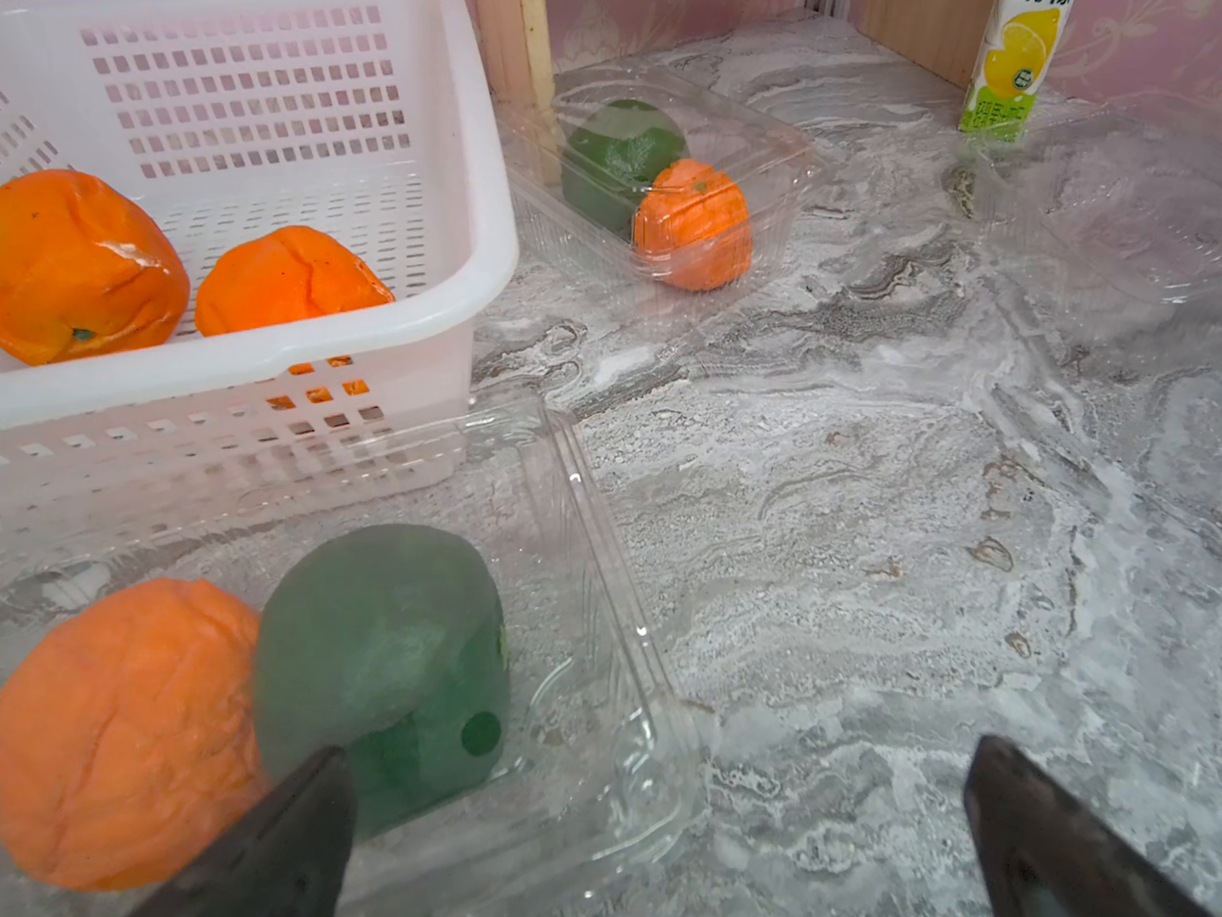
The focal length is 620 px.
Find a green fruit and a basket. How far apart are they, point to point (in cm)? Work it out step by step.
Green fruit: pixel (629, 142), depth ≈ 33.8 cm
Basket: pixel (258, 107), depth ≈ 39.7 cm
Gap across the image ≈ 24.4 cm
Depth gap = 39.7 - 33.8 = 5.9 cm
Straight-line distance = sqrt(gap across the image^2 + depth gap^2) = sqrt(24.4^2 + 5.9^2) = 25.1 cm
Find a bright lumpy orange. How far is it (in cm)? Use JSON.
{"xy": [117, 740], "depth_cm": 13.9}
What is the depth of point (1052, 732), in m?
0.20
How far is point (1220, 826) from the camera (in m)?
0.18
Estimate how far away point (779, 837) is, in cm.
17.7
